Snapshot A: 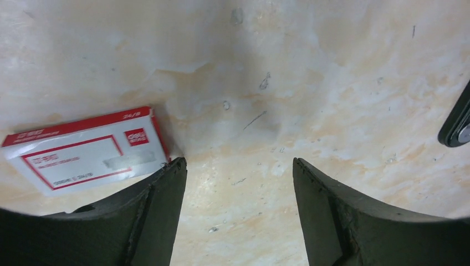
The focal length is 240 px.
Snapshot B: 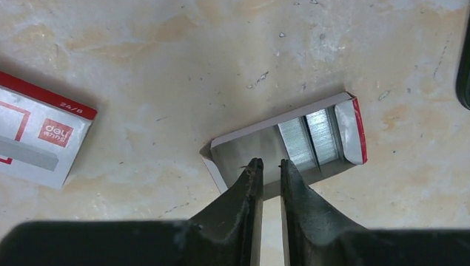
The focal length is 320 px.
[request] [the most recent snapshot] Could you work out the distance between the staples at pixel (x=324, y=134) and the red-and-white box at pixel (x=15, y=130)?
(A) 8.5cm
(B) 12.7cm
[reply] B
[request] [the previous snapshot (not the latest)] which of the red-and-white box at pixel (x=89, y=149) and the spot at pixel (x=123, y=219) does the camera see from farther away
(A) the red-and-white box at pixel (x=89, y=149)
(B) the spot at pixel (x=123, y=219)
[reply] A
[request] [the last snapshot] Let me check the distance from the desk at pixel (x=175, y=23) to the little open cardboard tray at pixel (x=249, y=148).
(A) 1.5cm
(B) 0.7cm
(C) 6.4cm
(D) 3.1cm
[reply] C
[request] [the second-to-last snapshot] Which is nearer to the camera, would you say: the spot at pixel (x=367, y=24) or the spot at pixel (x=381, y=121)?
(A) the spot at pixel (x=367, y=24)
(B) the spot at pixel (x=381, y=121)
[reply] A
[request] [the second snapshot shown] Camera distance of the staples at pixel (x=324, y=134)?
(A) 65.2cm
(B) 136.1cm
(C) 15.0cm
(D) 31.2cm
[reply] C
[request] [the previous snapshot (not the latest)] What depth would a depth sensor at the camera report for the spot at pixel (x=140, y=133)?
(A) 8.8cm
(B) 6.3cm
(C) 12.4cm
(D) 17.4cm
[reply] C
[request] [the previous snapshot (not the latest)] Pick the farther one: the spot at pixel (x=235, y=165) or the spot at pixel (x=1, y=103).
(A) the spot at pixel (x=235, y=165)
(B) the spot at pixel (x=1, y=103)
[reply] A
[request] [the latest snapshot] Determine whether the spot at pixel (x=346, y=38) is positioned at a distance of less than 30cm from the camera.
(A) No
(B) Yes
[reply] B
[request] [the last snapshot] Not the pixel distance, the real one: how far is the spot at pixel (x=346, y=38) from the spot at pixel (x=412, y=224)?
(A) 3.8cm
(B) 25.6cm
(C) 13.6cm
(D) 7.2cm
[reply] C
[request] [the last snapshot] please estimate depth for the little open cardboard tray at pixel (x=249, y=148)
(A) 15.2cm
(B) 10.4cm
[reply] A
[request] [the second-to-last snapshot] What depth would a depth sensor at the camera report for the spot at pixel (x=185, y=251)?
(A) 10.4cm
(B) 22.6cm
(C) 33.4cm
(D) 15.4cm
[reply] B
